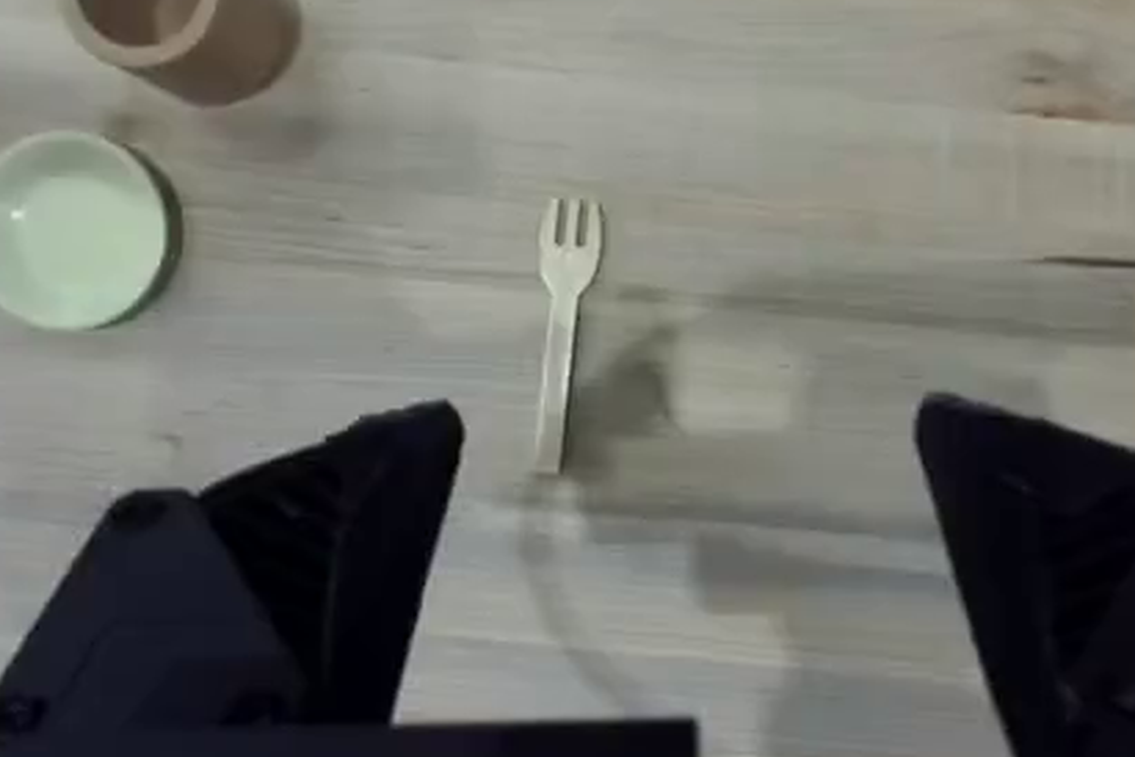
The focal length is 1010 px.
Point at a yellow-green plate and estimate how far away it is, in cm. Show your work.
Position in the image: (70, 216)
Endpoints: (69, 133), (69, 330)
Size in the image = 330 - 133 = 197 px
True size ≈ 7.9 cm
Depth = focal length × true size / size in the image = 1010 × 7.9 / 197 = 40.5 cm
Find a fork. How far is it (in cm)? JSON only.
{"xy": [573, 214], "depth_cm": 41.1}
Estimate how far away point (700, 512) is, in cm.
41.4
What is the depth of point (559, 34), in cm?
41.4
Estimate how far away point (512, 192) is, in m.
0.414
